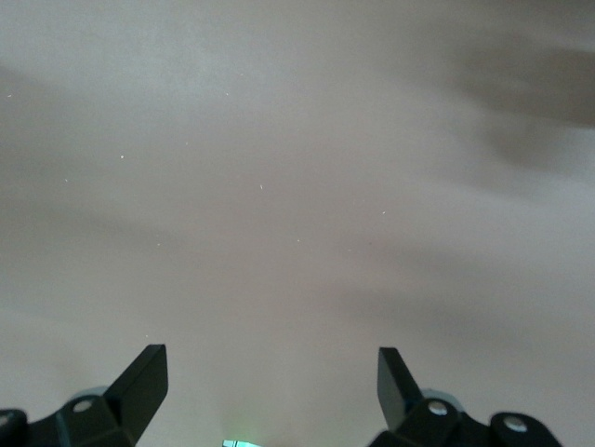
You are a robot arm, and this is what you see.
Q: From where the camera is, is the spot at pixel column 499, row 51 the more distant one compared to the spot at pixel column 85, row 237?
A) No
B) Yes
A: A) No
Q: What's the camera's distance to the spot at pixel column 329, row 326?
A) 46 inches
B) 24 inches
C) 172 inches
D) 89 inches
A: B) 24 inches
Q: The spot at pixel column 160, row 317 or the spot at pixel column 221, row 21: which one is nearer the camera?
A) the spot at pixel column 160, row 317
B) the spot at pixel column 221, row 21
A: B) the spot at pixel column 221, row 21
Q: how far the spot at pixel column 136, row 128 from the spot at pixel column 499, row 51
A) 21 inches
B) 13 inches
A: A) 21 inches
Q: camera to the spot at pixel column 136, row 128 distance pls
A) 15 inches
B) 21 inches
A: B) 21 inches
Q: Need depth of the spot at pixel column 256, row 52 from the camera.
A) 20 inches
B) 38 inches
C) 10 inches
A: A) 20 inches
